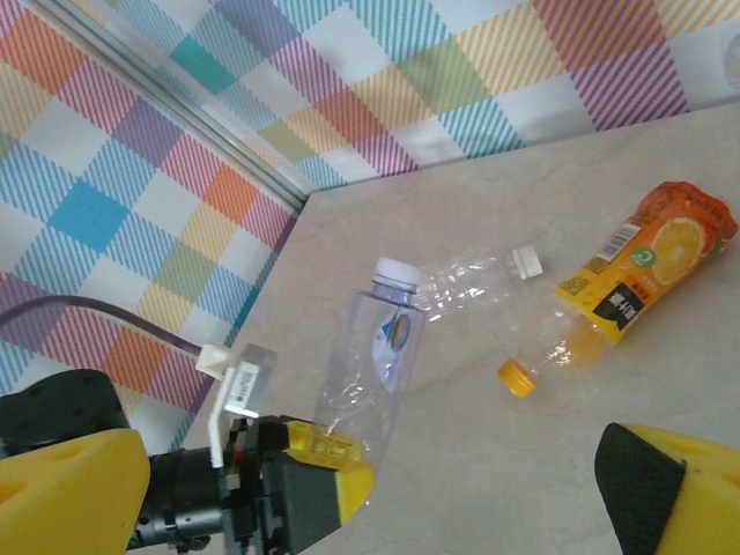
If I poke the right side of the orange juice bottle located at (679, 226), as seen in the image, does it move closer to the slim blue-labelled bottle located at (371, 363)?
Yes
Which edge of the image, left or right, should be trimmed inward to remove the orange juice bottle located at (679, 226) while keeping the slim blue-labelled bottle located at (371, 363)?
Right
